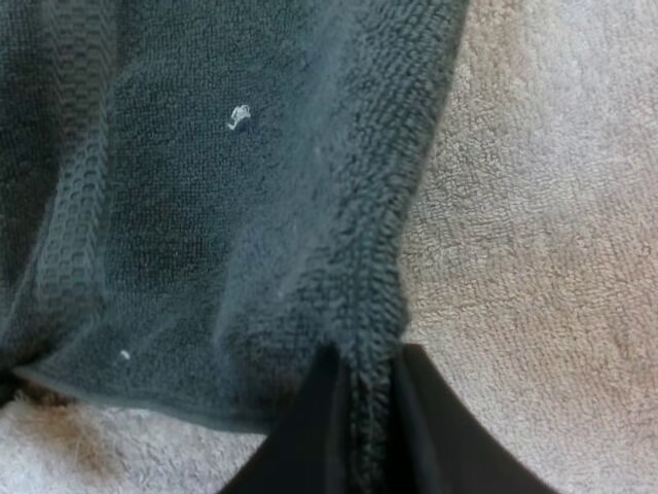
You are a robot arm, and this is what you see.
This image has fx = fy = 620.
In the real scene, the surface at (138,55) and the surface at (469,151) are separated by 12 cm, point to point.
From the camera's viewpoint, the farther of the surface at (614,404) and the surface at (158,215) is the surface at (614,404).
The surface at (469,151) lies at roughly 23 cm from the camera.
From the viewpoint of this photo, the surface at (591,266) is 22 cm away.
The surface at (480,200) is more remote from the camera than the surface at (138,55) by 6 cm.
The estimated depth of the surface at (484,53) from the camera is 23 cm.
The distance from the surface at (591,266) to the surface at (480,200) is 4 cm.
